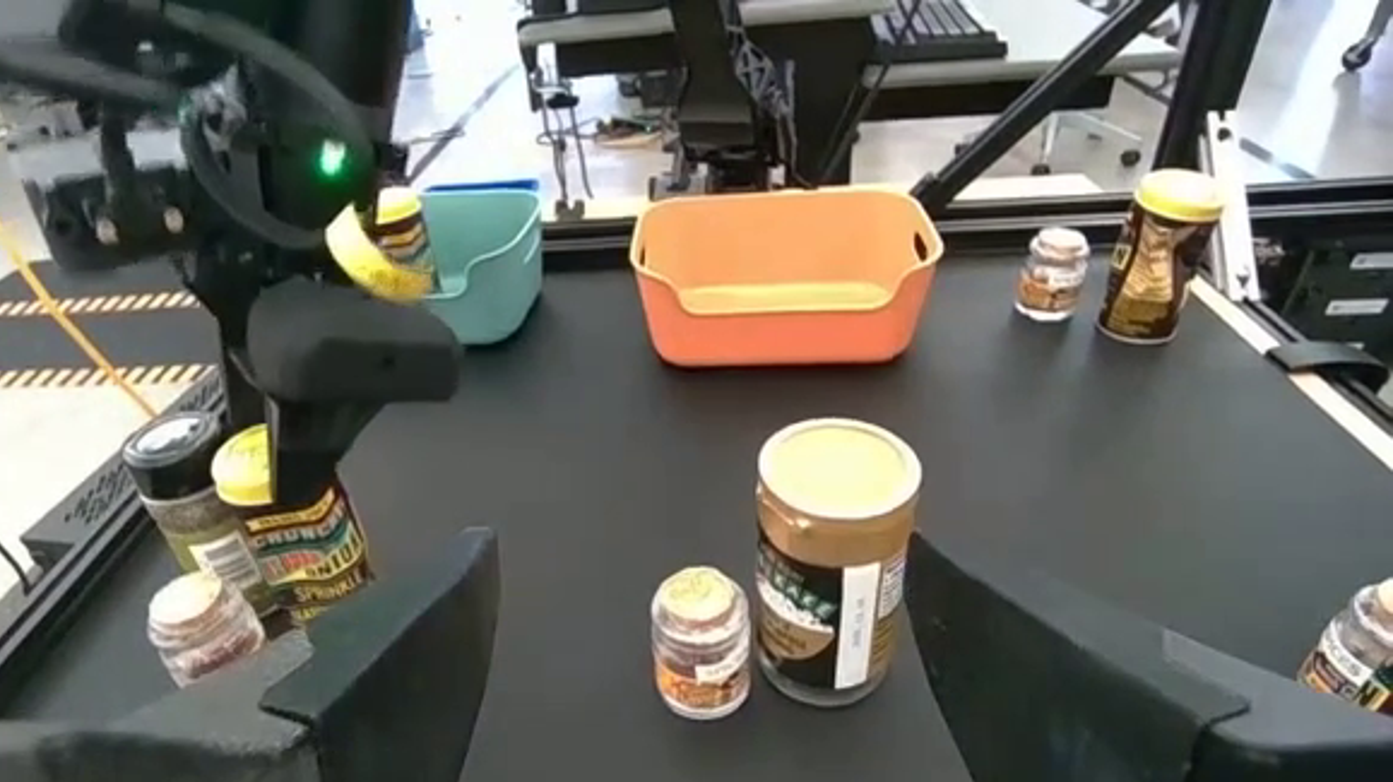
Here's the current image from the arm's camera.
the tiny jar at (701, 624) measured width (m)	0.04
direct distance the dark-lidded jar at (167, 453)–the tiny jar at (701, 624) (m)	0.25
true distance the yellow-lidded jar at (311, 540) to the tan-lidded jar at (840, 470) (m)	0.23
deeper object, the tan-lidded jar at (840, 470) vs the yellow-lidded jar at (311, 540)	yellow-lidded jar
